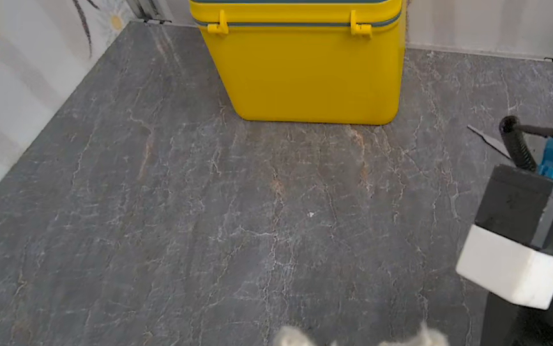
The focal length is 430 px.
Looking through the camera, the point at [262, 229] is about 0.445 metres away.
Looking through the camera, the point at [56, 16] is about 0.657 metres away.
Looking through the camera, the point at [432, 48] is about 0.549 metres away.
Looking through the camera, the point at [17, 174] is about 0.578 metres away.
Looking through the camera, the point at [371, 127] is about 0.491 metres away.
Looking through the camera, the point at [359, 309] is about 0.370 metres away.
